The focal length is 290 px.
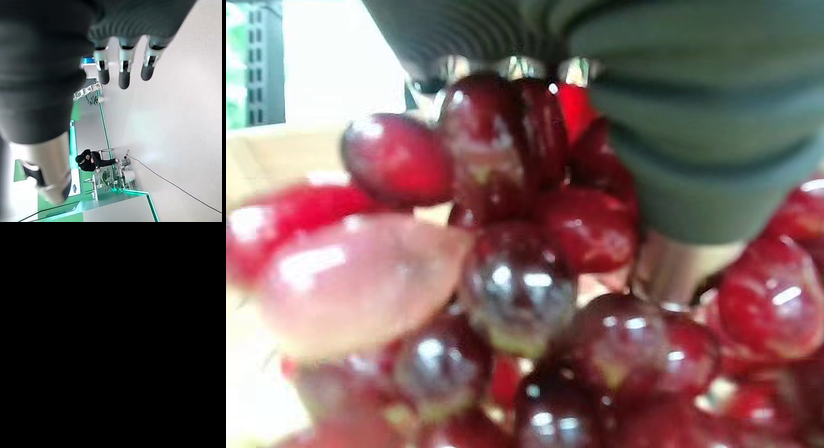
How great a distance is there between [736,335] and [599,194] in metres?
0.072

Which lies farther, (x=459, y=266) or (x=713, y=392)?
(x=713, y=392)

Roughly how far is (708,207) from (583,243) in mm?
32

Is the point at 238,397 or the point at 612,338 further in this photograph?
the point at 238,397

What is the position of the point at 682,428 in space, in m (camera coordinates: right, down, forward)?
(0.049, 0.061, 0.094)

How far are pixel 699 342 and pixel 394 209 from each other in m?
0.113

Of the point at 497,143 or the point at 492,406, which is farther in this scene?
the point at 492,406

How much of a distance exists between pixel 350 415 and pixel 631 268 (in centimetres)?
11.4

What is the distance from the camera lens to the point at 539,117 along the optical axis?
9.1cm

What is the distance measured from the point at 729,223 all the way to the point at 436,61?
97 mm

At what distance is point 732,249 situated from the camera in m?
0.086

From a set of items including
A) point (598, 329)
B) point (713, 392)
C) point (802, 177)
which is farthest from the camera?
point (713, 392)

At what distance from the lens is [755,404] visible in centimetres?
12.2

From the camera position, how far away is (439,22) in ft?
0.253

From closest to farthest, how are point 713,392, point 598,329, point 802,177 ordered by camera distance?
point 802,177 < point 598,329 < point 713,392

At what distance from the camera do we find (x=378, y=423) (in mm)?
106

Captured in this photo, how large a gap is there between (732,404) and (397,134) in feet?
0.533

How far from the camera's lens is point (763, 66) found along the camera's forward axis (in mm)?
48

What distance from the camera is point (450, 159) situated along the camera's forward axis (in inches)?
3.34

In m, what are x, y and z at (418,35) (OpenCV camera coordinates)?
(-0.031, -0.057, 0.081)

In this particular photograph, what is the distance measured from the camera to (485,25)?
7.7cm

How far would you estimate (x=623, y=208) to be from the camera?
0.090 meters

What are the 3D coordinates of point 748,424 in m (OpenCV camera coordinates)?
(0.082, 0.070, 0.111)
